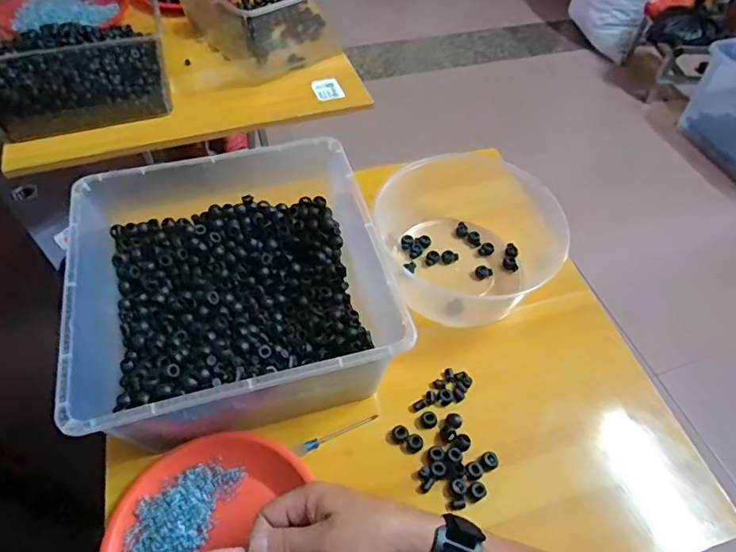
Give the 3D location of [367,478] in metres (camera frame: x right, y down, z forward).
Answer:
(0.000, 0.204, 0.508)

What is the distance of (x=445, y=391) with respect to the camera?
1.844 ft

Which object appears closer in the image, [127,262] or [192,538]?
[192,538]

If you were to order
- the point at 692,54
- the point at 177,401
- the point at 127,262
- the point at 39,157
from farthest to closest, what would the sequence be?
the point at 692,54, the point at 39,157, the point at 127,262, the point at 177,401

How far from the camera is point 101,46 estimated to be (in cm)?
83.1

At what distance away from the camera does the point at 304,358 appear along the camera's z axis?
542mm

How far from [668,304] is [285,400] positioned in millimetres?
1497

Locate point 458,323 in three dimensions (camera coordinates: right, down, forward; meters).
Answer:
(0.110, 0.059, 0.617)

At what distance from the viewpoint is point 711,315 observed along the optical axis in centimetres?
149.9

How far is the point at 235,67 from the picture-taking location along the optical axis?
2.968 feet

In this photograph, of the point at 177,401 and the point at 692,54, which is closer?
the point at 177,401

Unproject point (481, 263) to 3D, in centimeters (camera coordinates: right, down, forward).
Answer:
(15.1, -1.6, 67.2)

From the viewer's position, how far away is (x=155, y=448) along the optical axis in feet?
1.645

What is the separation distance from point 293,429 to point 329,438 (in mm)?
41

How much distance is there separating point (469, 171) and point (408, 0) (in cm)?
218.9

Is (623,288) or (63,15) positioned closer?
(63,15)

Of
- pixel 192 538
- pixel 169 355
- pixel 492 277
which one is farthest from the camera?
pixel 492 277

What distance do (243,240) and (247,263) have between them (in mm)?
31

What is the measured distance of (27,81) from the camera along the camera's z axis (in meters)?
0.752

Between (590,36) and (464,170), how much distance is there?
145.1 cm

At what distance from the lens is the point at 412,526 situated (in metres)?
0.380

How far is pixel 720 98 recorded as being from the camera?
4.840 ft

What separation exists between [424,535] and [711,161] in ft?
4.929
